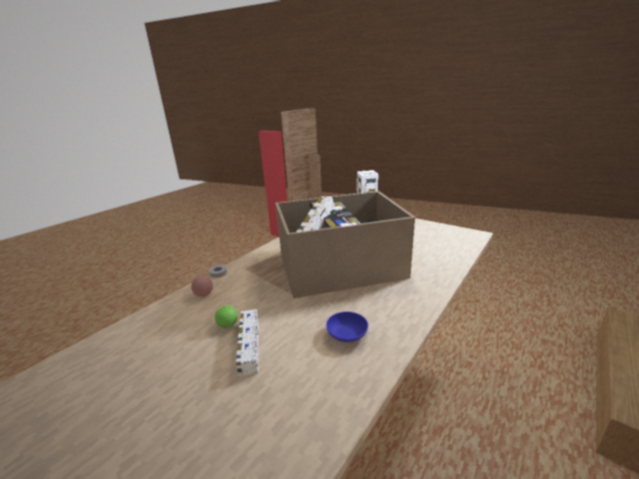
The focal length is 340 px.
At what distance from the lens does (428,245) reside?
4.408 ft

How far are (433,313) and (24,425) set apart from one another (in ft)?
3.22

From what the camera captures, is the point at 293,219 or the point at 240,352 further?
the point at 293,219

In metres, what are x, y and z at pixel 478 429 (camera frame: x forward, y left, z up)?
(1.581, -0.749, -0.894)

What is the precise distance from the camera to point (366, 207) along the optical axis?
4.304 feet

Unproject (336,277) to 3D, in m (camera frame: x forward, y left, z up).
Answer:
(1.061, -0.055, -0.121)

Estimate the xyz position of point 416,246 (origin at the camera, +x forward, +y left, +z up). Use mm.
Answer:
(1340, -388, -30)

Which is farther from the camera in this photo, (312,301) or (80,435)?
(312,301)

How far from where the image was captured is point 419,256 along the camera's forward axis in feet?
4.15

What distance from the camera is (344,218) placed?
1139mm

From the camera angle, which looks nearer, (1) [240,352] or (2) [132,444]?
(2) [132,444]

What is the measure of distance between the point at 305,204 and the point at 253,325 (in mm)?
526

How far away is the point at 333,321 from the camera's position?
0.92 meters

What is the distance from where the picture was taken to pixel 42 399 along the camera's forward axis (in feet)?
2.45

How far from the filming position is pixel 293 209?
1245 millimetres

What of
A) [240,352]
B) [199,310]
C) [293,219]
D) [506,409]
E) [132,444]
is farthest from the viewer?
[506,409]

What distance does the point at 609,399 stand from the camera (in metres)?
1.47

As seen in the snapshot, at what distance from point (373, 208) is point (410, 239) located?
0.959ft

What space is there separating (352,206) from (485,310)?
1631mm

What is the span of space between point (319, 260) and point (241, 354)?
362 millimetres

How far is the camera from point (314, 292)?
106.4 cm

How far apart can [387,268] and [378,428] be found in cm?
96.1

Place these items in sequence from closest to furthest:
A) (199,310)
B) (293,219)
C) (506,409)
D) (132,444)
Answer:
1. (132,444)
2. (199,310)
3. (293,219)
4. (506,409)
